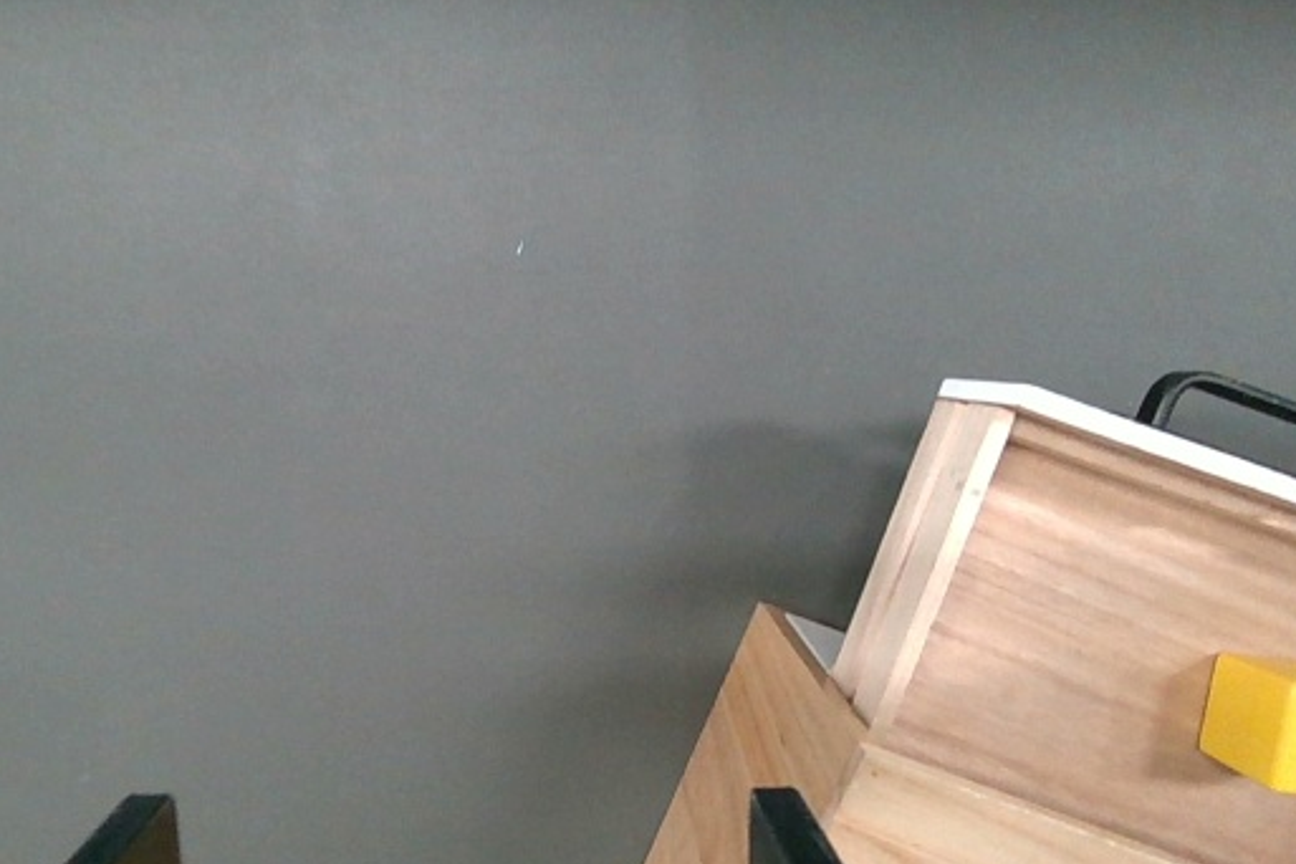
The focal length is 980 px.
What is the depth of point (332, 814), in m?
0.630
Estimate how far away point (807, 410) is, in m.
0.573
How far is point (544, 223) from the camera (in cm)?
55.8
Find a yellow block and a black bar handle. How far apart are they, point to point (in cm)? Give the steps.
Yellow block: pixel (1266, 721), depth ≈ 42.6 cm
Black bar handle: pixel (1226, 387), depth ≈ 41.9 cm
Gap across the image ≈ 14.8 cm
Depth gap = 42.6 - 41.9 = 0.7 cm
Straight-line distance = √(gap across the image² + depth gap²) = √(14.8² + 0.7²) = 14.8 cm
